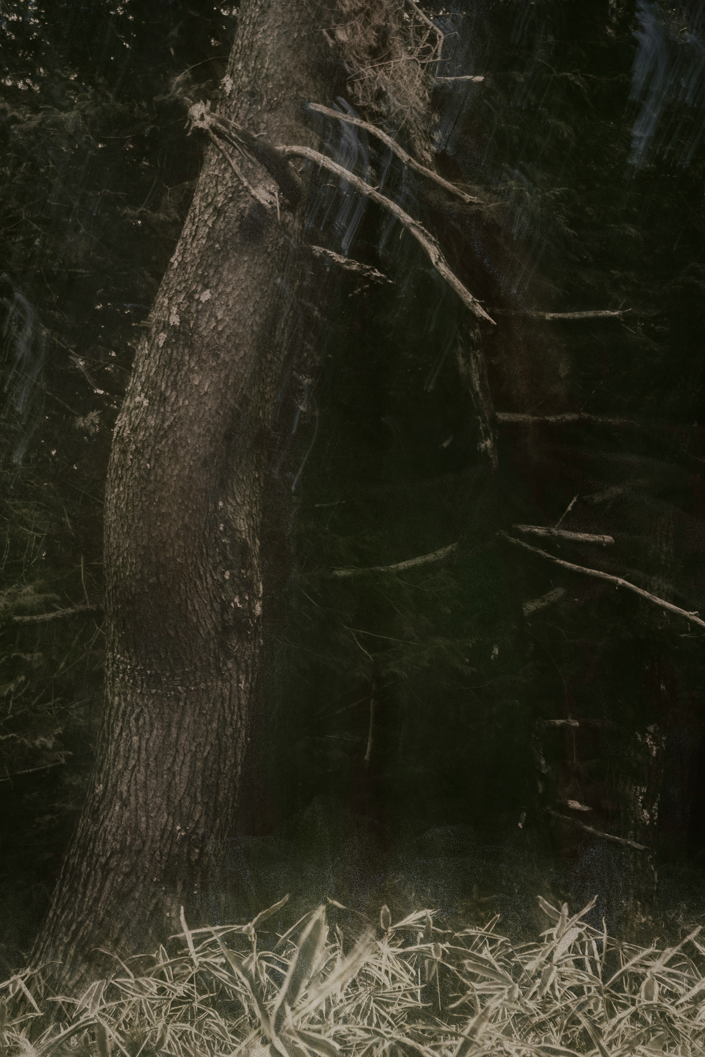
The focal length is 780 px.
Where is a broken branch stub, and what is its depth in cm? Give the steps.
Pixel: (397, 151)
Opposite edges: (311, 103), (482, 204)
Span in pixels = sqrt((482 - 311)^2 + (204 - 103)^2) = 199 px
Actual span: about 48.4 cm
Distance from the camera = focal length * actual span / span in pixels = 780 * 48.4 / 199 = 189.7 cm
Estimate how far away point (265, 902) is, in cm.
188.3
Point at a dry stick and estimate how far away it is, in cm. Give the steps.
Pixel: (405, 220)
Opposite edges: (287, 146), (494, 321)
Span in pixels = sqrt((494 - 287)^2 + (321 - 146)^2) = 271 px
Actual span: about 65.4 cm
Distance from the camera = focal length * actual span / span in pixels = 780 * 65.4 / 271 = 188.2 cm
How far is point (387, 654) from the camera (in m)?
1.980
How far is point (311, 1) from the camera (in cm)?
191.0
